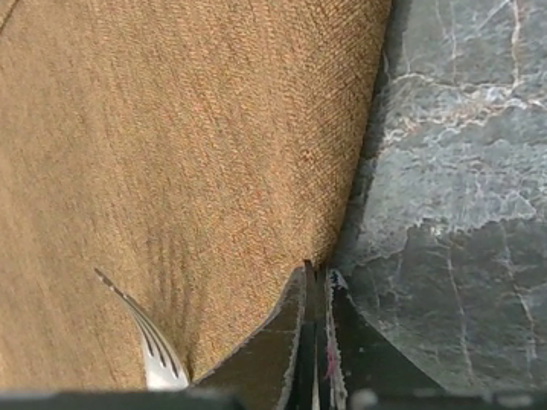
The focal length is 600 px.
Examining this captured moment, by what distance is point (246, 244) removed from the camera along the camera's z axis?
170 mm

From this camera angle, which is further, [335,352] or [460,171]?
[460,171]

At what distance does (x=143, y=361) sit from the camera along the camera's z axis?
0.722ft

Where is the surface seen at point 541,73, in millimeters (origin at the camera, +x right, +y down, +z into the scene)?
(51, -25, 108)

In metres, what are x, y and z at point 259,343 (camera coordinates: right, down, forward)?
(-0.002, 0.022, 0.097)

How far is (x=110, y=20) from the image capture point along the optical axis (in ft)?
0.672

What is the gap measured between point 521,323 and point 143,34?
142 millimetres

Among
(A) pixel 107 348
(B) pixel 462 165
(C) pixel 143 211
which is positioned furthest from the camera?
(A) pixel 107 348

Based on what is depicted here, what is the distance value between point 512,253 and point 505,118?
0.090ft

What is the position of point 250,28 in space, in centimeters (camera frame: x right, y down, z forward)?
(-0.6, -4.6, 15.7)

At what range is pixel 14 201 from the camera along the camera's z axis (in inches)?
11.06

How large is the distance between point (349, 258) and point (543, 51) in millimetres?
66

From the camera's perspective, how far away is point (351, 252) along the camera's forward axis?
146 mm

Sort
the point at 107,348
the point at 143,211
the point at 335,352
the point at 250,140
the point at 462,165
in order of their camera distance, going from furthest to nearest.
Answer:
the point at 107,348 > the point at 143,211 > the point at 250,140 > the point at 462,165 > the point at 335,352

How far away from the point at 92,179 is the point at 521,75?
164 mm

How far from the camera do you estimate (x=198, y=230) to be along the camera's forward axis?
18.5 centimetres

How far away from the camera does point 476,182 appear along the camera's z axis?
0.121m

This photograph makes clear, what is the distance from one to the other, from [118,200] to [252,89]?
0.080 m

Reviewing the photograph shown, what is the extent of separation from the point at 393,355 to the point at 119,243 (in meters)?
0.150

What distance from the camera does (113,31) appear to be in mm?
204

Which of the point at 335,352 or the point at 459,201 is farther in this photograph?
the point at 459,201

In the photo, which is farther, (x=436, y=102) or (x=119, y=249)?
(x=119, y=249)

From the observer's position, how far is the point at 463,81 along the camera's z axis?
11.9 cm
